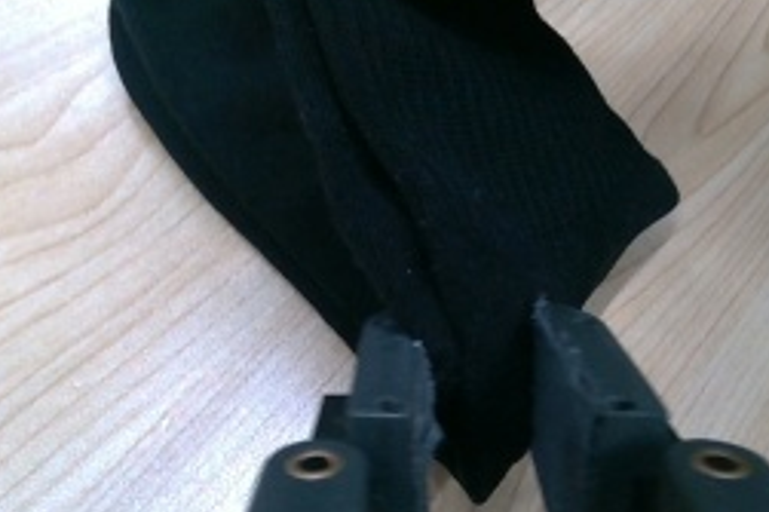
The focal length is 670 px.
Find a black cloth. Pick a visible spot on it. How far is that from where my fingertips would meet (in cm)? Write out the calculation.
Where the fingertips would meet: pixel (471, 360), depth: about 11.2 cm
Black cloth: pixel (372, 105), depth: about 10.2 cm
Forward = object depth - fingertip depth = 10.2 - 11.2 = -1.0 cm
Right of the fingertips: about -1.6 cm
Down from the fingertips: about -4.0 cm
Total distance = sqrt(forward^2 + right^2 + down^2) = sqrt((-1.0)^2 + (-1.6)^2 + (-4.0)^2) = 4.4 cm
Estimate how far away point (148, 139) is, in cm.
15.5
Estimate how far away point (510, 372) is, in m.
0.10
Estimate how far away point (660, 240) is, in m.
0.16
